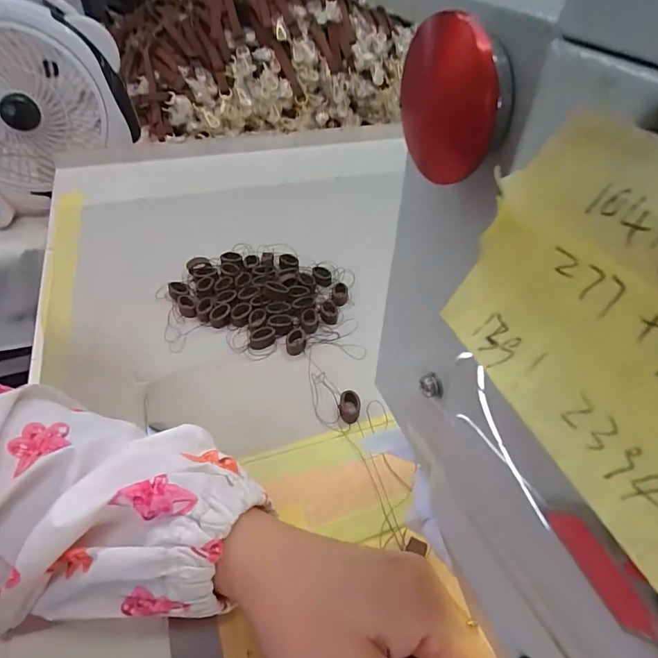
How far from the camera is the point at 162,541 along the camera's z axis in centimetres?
18.3

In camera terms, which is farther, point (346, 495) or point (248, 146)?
point (248, 146)

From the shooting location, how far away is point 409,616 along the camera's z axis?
16.9 cm

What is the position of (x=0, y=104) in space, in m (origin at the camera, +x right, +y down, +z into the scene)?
(-0.389, -0.266, 0.546)

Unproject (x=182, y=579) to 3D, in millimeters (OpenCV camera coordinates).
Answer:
(-58, 99, 182)

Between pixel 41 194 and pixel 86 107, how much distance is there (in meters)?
0.132

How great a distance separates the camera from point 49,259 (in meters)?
0.429

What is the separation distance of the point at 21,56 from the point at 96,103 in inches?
3.70

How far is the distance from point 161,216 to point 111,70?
19.3 centimetres

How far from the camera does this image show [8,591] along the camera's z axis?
18.8 cm

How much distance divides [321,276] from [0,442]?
271 mm

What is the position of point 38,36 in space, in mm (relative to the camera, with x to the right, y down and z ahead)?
(-346, -349, 549)

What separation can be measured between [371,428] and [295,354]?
8.4 centimetres

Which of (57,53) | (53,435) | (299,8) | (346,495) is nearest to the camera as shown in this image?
(53,435)

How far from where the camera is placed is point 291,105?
0.892 meters

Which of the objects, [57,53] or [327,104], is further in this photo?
[327,104]

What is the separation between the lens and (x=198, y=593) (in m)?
0.186

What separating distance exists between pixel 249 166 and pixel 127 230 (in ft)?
0.625

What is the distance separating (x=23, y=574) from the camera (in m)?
0.183

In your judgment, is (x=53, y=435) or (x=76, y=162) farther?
(x=76, y=162)

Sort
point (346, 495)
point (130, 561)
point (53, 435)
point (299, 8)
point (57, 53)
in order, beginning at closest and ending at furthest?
point (130, 561) → point (53, 435) → point (346, 495) → point (57, 53) → point (299, 8)

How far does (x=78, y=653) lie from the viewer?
21.4 centimetres

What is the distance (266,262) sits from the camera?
1.405 feet
